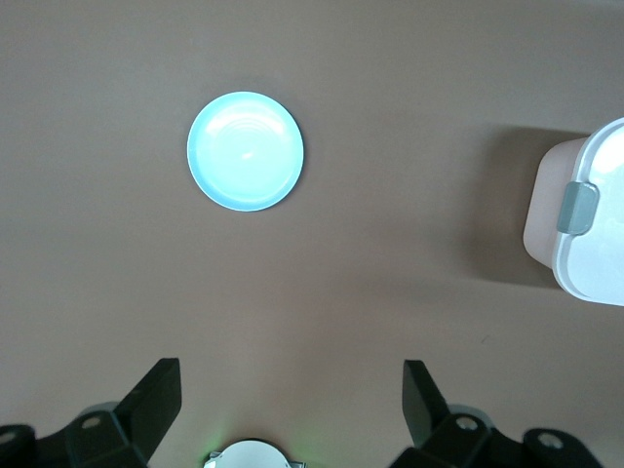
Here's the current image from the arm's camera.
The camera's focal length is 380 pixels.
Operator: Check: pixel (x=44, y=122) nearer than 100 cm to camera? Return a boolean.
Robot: True
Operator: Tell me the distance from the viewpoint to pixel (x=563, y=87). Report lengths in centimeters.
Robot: The camera is 59 cm from pixel (x=563, y=87).
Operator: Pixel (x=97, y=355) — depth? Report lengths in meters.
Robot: Somewhere near 0.70 m.
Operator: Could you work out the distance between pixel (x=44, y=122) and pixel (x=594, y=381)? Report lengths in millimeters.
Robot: About 1058 mm apart.
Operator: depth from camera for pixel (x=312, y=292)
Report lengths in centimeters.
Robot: Roughly 66 cm.
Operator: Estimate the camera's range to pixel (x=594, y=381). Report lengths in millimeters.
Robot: Roughly 685 mm.
